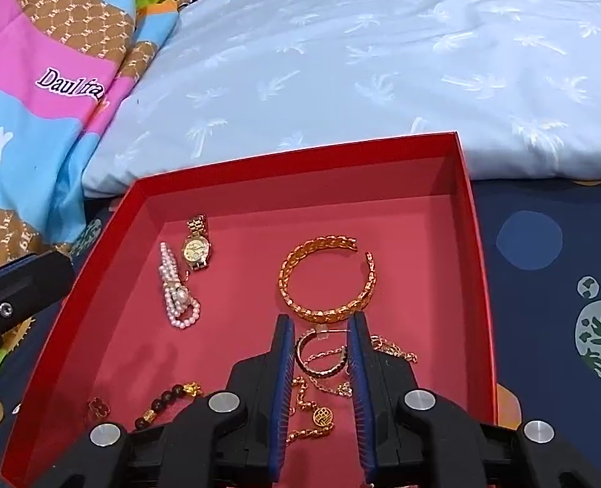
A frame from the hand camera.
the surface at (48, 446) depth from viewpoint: 18 cm
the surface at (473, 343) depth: 16 cm
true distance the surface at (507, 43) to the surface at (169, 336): 37 cm
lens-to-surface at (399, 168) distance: 23 cm
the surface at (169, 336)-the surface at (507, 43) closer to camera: the surface at (169, 336)
